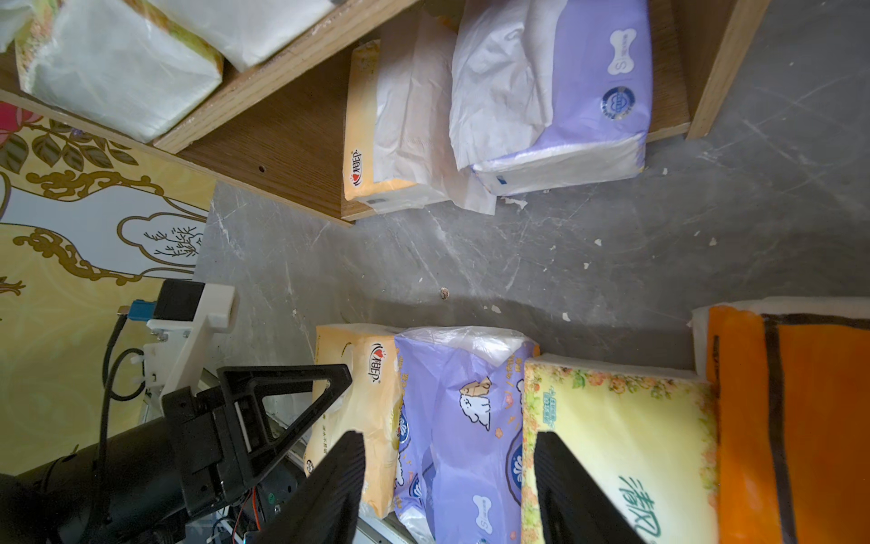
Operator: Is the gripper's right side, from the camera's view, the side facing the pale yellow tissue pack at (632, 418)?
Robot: yes
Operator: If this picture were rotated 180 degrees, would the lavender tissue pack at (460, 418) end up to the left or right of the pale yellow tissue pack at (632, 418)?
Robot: right
